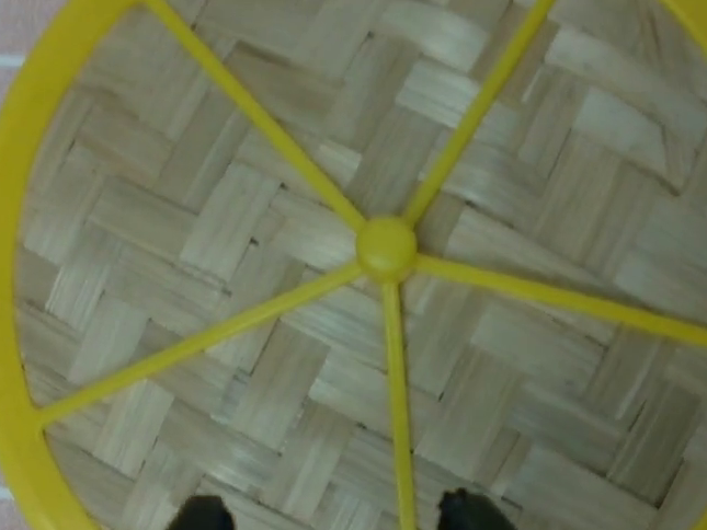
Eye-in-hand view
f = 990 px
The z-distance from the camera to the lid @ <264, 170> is 256 millimetres.
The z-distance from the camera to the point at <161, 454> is 249 millimetres.
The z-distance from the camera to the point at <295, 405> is 247 millimetres.
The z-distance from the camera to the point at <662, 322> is 251 millimetres.
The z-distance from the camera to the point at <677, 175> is 261 millimetres.
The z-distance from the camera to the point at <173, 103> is 265 millimetres.
